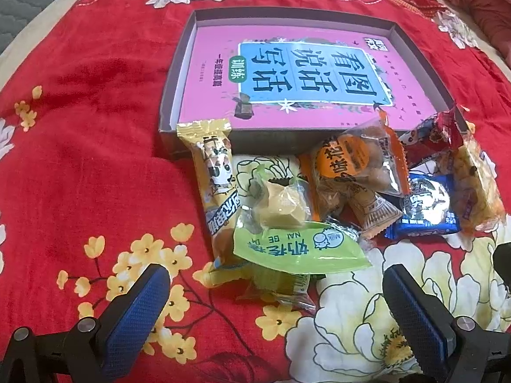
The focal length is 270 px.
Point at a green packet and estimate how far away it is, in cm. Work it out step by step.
Position in the image: (317, 247)
Opposite edges: (234, 246), (362, 249)
Apparent size = √((362 − 234)² + (249 − 246)²) = 128 px
Real size ≈ 7.6 cm
Distance = focal length × real size / apparent size = 270 × 7.6 / 128 = 16.0 cm
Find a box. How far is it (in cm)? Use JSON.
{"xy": [292, 78], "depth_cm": 27.4}
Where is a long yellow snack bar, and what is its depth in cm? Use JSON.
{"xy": [208, 141], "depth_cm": 17.8}
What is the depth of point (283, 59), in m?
0.29
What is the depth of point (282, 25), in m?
0.33
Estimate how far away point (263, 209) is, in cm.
17.0
